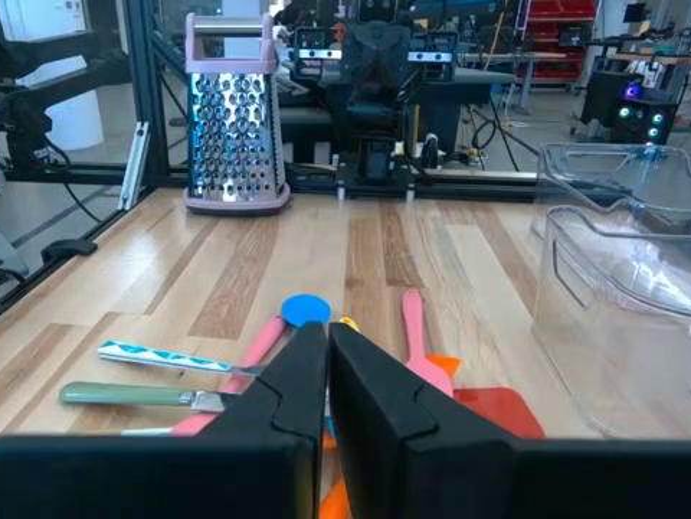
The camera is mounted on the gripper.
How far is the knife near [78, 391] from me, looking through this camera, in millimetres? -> 332mm.
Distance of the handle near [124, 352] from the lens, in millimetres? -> 373mm.
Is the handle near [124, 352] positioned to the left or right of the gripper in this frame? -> Left.
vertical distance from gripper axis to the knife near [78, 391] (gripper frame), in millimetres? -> 145mm down.
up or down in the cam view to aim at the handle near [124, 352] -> Down.
